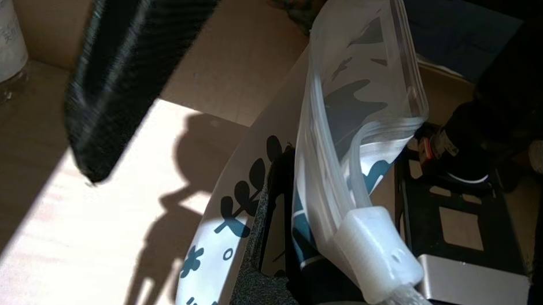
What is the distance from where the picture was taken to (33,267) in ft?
0.714

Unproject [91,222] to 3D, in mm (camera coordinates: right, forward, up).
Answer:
(-120, 245, -46)

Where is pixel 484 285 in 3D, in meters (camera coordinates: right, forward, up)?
(0.242, 0.416, -0.150)

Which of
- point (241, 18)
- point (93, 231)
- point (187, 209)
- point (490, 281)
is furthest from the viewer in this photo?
point (241, 18)

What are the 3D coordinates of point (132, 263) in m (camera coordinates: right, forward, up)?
(-0.090, 0.237, -0.072)

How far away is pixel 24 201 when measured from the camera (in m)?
0.240

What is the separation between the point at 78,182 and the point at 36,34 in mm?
125

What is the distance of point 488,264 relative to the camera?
439 millimetres

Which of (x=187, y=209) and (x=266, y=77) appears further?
(x=266, y=77)

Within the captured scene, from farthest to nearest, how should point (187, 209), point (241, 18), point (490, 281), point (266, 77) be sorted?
point (241, 18) > point (266, 77) > point (490, 281) > point (187, 209)

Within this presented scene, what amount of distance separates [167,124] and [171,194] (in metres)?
0.067

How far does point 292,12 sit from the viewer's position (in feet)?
6.414

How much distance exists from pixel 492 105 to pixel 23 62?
0.446 meters

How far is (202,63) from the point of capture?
5.097 ft

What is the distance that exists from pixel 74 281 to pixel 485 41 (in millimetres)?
1464

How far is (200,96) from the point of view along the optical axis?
1.444 m

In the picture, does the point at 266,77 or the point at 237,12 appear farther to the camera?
the point at 237,12

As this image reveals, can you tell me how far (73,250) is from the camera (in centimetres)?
23.1

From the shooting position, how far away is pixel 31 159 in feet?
0.850

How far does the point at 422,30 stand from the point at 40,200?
1.340 metres

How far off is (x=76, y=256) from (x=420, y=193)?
16.05 inches

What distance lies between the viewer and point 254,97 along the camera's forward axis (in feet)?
5.022

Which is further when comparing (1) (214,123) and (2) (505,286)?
(2) (505,286)
